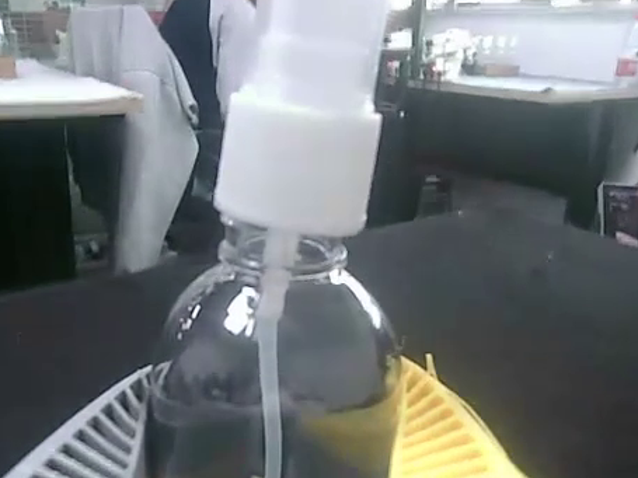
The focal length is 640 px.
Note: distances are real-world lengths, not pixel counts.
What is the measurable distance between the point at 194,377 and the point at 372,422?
0.027 metres

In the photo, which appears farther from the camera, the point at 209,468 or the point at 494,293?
the point at 494,293

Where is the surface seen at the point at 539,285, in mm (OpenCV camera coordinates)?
(130, 28, 394)

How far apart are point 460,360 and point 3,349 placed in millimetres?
206

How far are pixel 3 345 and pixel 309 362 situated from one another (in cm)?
23.3

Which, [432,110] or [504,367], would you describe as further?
[432,110]

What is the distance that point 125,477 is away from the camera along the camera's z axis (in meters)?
0.089

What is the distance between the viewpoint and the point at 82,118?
111.7 centimetres

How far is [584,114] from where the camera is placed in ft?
5.846

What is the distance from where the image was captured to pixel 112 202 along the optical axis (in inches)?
48.09

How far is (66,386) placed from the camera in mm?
250

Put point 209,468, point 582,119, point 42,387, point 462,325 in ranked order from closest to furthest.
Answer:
point 209,468 < point 42,387 < point 462,325 < point 582,119

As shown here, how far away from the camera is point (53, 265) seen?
3.420 feet

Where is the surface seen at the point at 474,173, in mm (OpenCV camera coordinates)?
(460, -195, 1955)

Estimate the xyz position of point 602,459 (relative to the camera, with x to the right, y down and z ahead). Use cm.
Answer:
(10.4, 8.2, 24.6)

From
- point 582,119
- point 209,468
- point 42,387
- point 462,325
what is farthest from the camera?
point 582,119

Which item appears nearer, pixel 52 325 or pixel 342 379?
pixel 342 379

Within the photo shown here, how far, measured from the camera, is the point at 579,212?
71.59 inches

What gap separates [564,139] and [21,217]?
141.4 cm

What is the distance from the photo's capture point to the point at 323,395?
0.091 m

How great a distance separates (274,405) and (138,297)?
0.260 m

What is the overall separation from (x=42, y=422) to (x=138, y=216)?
1.003 metres

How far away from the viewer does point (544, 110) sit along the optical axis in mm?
1813
